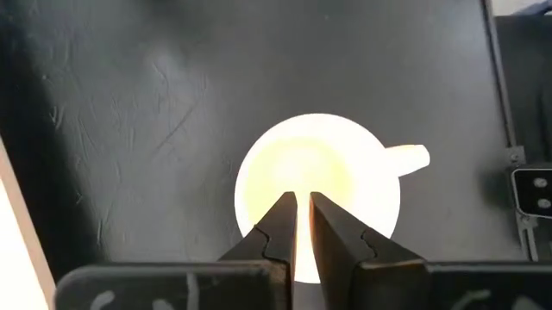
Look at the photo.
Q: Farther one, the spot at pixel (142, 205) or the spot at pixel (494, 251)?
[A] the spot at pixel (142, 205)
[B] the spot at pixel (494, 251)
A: [B] the spot at pixel (494, 251)
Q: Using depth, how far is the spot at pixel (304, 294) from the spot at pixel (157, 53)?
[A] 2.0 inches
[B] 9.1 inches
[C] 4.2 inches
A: [B] 9.1 inches
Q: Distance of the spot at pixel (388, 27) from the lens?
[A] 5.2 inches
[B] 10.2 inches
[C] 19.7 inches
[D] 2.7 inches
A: [B] 10.2 inches
